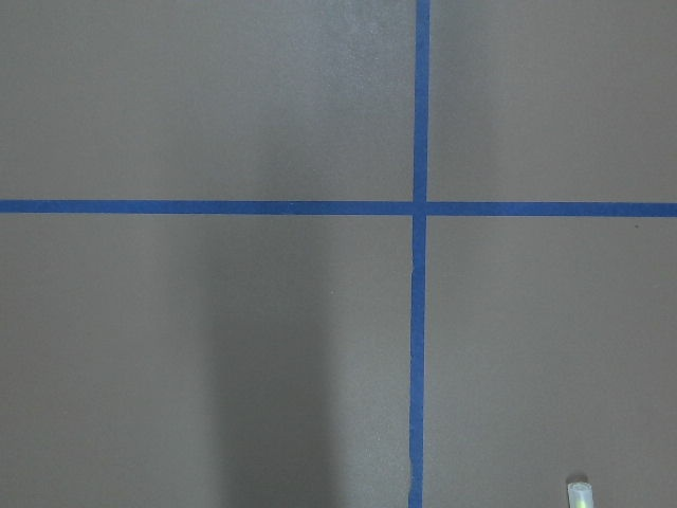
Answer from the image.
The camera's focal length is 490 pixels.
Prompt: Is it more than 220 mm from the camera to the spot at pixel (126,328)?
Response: yes

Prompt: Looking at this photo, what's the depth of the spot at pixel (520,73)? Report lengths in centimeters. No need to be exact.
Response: 35 cm.

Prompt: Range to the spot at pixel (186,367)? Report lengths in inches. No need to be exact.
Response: The spot at pixel (186,367) sits about 14 in away.

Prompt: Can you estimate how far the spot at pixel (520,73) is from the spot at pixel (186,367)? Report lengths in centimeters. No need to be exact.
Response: Looks like 33 cm.

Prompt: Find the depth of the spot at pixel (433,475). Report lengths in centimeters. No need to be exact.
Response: Approximately 36 cm.

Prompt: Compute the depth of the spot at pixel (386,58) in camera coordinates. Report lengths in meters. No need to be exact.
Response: About 0.36 m.

